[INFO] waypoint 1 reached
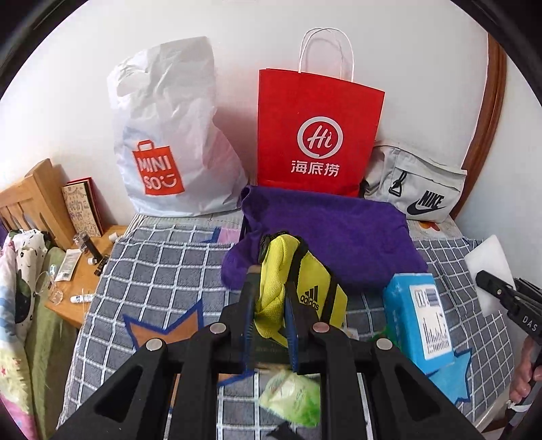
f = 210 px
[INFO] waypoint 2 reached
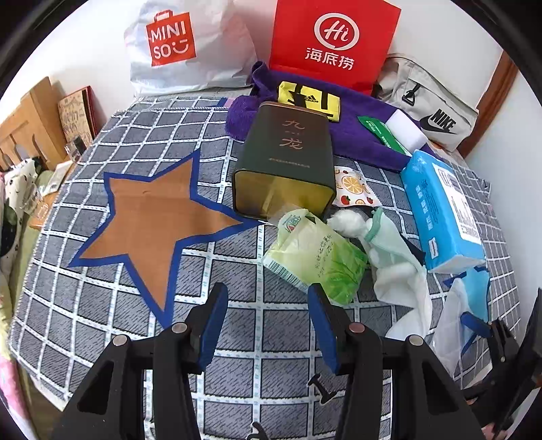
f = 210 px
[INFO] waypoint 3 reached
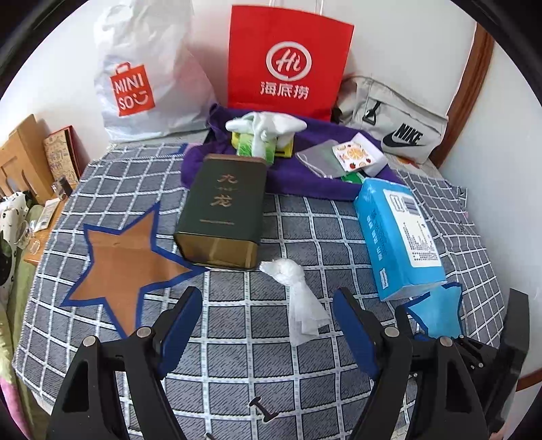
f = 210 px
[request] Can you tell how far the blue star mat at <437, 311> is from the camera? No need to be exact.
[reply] The blue star mat at <437, 311> sits about 0.21m away.
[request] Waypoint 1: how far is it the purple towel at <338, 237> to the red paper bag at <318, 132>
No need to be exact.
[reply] Roughly 0.20m in a straight line.
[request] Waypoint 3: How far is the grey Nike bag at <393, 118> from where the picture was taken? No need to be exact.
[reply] I'd say 0.36m.
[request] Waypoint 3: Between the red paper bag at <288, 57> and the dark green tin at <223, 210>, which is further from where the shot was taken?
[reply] The red paper bag is farther.
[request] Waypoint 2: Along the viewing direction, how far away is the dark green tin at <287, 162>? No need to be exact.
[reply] Maybe 0.15m.
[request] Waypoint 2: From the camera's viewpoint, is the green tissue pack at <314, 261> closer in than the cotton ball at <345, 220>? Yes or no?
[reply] Yes
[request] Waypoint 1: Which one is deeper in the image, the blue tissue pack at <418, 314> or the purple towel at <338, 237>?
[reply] Farther: the purple towel
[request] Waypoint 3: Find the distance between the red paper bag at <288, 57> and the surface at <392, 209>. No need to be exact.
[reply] roughly 0.33m
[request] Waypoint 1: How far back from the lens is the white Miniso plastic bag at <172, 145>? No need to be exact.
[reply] Its depth is about 0.26m.
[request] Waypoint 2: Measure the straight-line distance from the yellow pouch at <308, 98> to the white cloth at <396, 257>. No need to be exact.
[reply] Looks like 0.29m.
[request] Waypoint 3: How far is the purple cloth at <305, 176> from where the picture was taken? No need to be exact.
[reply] The camera is 0.27m from the purple cloth at <305, 176>.
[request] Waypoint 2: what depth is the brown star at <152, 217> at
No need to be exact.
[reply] 0.18m from the camera.
